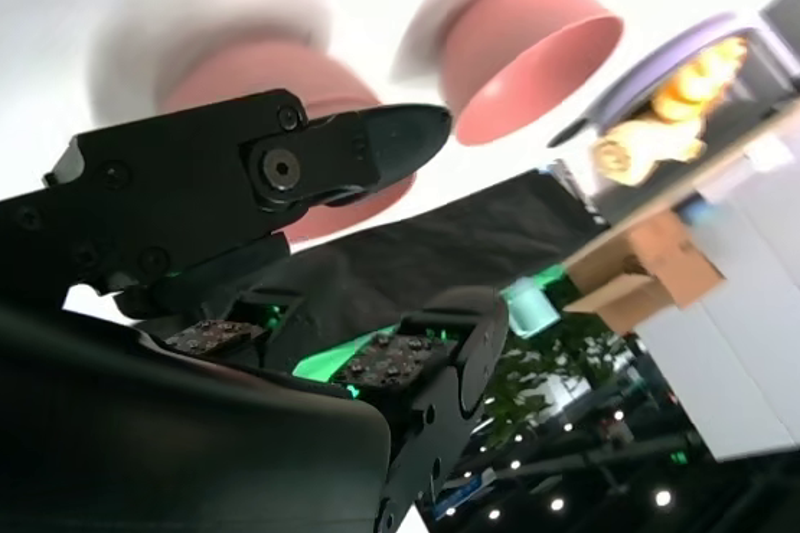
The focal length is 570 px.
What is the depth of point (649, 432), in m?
4.879
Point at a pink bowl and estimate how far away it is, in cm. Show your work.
Location: (531, 39)
Opposite edges: (445, 99), (594, 0)
Size in the image = √((594 − 445)² + (99 − 0)²) = 179 px
Real size ≈ 9.4 cm
Depth = focal length × real size / size in the image = 570 × 9.4 / 179 = 29.9 cm
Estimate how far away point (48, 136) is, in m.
0.261
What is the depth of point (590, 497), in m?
5.089
